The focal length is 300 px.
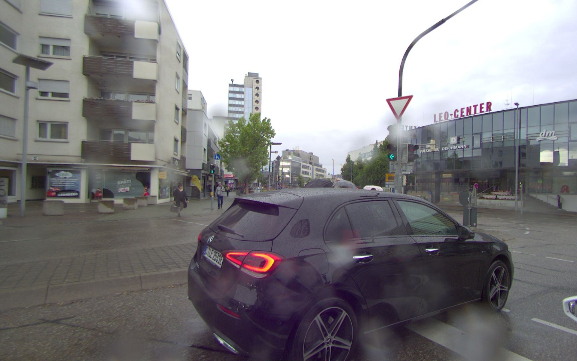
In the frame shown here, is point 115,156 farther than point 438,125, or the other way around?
point 115,156

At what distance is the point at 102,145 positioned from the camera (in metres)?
20.4

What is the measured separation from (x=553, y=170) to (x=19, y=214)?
177ft

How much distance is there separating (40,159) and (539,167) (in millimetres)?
52416

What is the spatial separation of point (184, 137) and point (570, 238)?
30069 millimetres

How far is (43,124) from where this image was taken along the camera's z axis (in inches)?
887

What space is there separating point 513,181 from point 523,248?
114 ft

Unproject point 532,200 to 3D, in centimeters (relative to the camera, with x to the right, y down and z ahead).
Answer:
(3061, 218, 3741)

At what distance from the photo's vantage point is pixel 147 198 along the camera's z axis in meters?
20.4

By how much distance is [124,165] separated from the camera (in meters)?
20.7

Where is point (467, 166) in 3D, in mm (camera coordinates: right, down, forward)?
(24363, -2135, 40810)

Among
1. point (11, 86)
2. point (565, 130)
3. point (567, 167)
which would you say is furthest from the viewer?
point (567, 167)

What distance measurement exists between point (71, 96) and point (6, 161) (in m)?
5.62

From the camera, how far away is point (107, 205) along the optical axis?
1416cm

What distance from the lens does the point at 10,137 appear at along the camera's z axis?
19.5 m

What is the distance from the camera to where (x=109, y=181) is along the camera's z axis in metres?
20.8

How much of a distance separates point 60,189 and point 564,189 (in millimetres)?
52080

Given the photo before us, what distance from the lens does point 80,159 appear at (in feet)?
67.3

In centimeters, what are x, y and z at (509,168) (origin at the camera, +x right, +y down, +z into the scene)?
(3083, -200, 4176)

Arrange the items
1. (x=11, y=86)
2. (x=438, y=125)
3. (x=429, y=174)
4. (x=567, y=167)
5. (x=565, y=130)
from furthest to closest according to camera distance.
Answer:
(x=429, y=174) > (x=567, y=167) > (x=565, y=130) > (x=11, y=86) > (x=438, y=125)

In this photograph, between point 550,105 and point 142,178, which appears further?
point 550,105

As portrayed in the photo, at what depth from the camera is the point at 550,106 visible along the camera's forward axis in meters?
33.6

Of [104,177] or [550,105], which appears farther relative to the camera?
[550,105]
